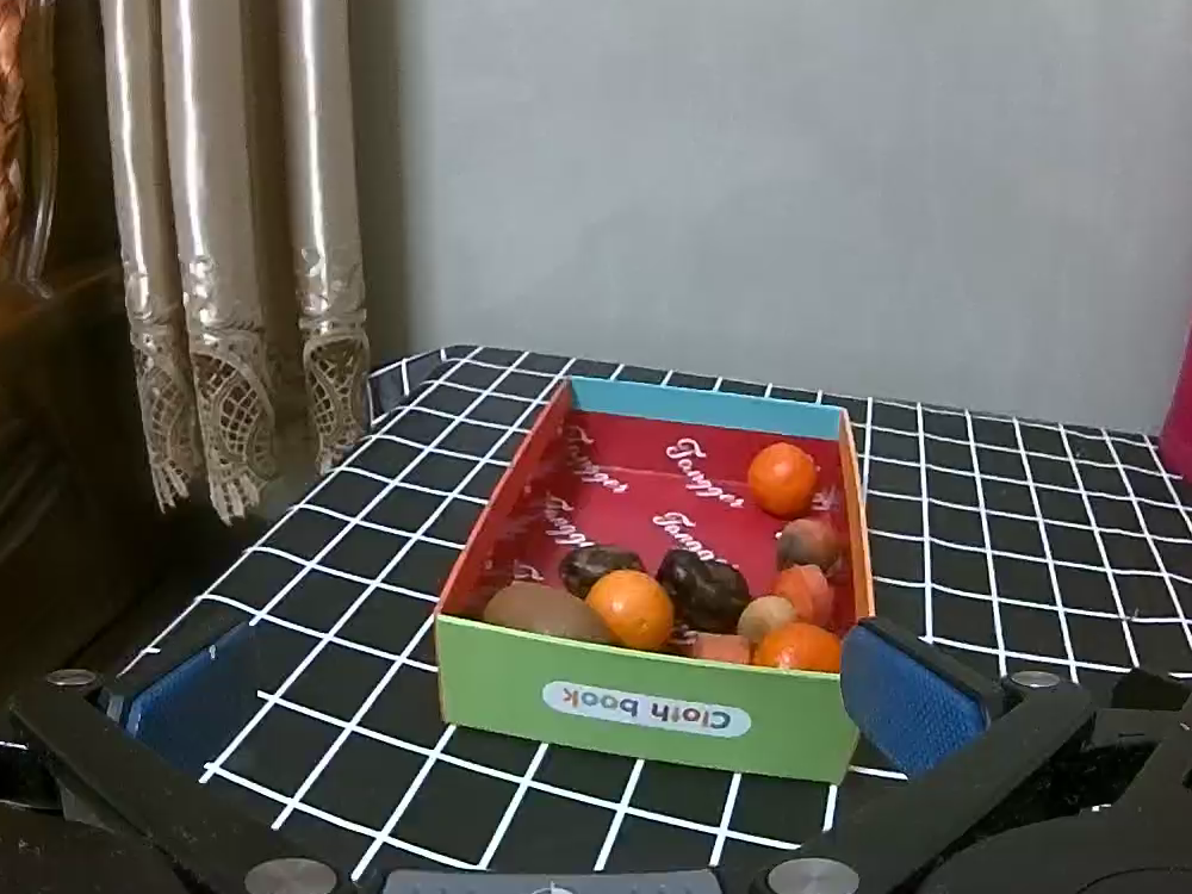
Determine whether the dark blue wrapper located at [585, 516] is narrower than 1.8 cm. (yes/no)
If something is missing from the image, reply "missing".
missing

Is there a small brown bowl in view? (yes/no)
no

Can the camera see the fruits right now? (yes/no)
yes

